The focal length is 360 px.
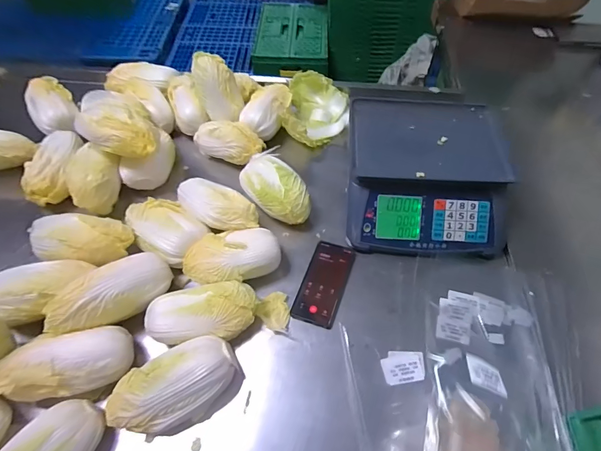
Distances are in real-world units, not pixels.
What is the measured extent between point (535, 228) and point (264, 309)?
1.180 meters

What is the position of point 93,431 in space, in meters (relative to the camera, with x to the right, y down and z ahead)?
(-0.282, 0.285, 0.531)

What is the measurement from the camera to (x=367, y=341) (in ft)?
2.062

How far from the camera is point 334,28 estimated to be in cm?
195.8

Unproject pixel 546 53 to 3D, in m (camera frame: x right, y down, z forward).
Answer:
(0.928, -0.648, 1.269)

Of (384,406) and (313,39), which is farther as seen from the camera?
(313,39)

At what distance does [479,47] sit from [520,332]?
119.0 centimetres

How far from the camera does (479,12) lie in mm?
1240

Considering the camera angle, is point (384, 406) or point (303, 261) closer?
point (384, 406)

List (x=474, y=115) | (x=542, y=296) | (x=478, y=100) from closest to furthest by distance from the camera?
(x=542, y=296) → (x=474, y=115) → (x=478, y=100)

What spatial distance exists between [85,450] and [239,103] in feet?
2.483

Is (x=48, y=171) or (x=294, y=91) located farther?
(x=294, y=91)

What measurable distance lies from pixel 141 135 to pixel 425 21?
6.257 ft

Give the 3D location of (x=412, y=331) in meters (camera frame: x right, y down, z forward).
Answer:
(0.203, 0.192, 0.633)

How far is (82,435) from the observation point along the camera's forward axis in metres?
0.522

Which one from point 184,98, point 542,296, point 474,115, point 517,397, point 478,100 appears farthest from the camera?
point 478,100

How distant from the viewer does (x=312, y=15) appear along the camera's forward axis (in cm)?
224.4

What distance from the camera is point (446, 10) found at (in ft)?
4.590

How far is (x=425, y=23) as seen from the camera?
201.6 cm

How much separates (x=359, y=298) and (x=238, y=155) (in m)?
0.427

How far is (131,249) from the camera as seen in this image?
711mm

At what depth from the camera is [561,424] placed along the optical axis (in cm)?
52.2

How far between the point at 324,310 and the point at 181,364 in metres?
0.248
